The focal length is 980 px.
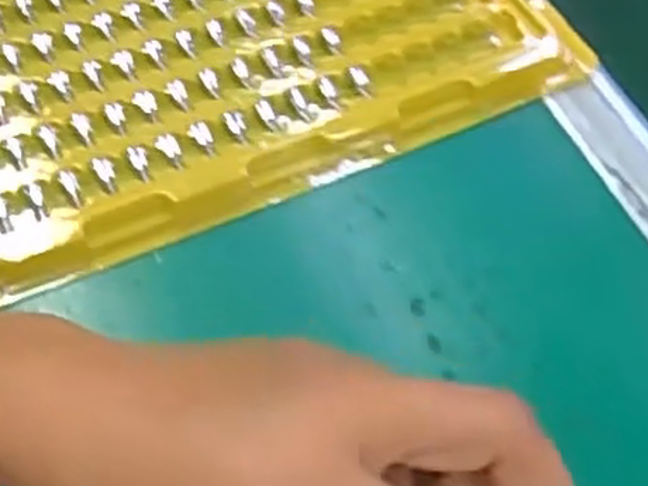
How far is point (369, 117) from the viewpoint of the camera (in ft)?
1.52

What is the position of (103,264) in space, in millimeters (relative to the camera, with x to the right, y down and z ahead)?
(-97, 9, 421)

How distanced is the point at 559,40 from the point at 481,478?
11.79 inches

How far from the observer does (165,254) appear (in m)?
0.43

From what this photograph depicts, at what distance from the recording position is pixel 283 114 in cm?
46.2

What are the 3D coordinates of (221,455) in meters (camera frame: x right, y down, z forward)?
(-0.026, 0.051, 0.243)

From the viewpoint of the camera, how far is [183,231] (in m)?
0.43

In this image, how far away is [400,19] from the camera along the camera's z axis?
0.50m

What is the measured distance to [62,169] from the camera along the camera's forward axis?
16.88 inches

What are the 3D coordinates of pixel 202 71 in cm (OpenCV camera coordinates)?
(-5.9, -8.3, 46.1)

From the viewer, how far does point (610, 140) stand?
0.50 m

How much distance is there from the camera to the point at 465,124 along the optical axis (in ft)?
1.57

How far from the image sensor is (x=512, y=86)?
48.9 cm
